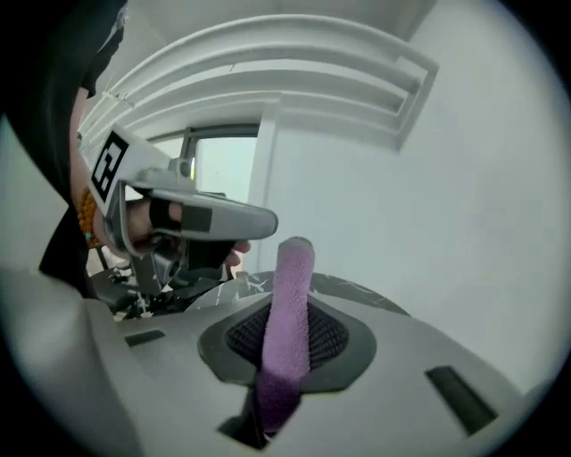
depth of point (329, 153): 75.1 centimeters
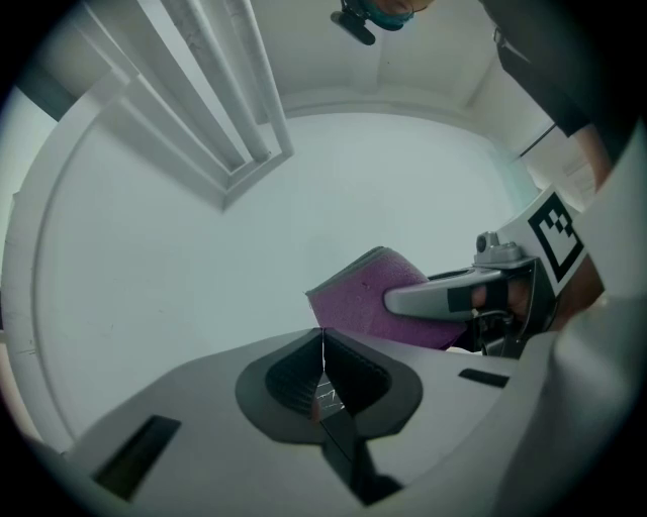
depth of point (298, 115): 94.3 centimeters
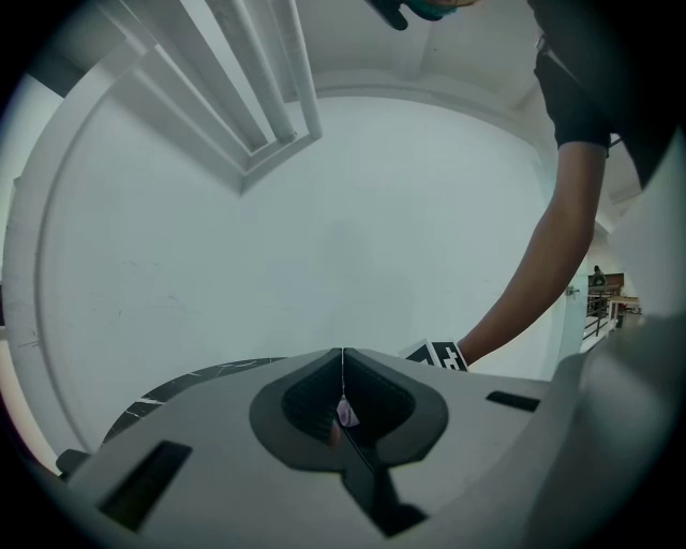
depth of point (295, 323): 81.8 centimeters
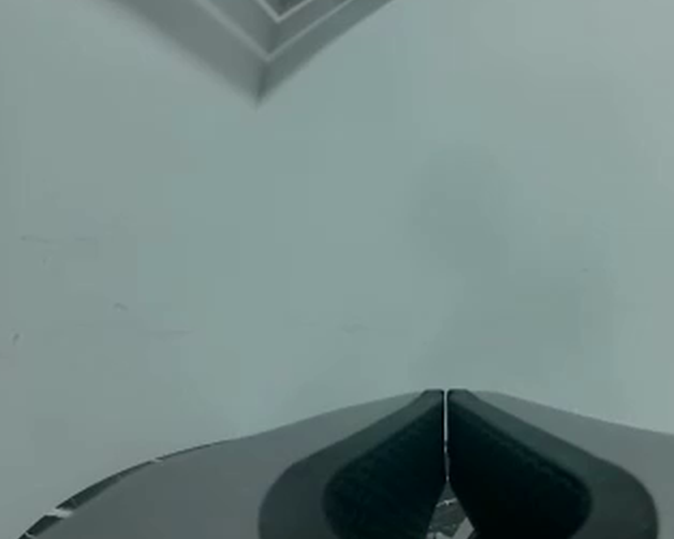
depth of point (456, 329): 75.3 centimeters
